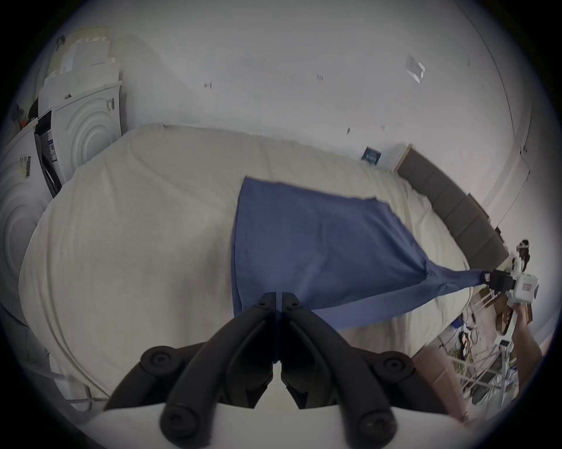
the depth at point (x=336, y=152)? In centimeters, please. 113.0 centimeters
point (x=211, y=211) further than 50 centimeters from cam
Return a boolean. false
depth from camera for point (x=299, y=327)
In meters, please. 0.071 meters
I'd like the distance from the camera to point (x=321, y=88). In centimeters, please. 78.6 centimeters
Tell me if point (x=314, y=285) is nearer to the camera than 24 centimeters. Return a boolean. false
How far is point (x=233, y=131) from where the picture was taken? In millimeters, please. 825 millimeters
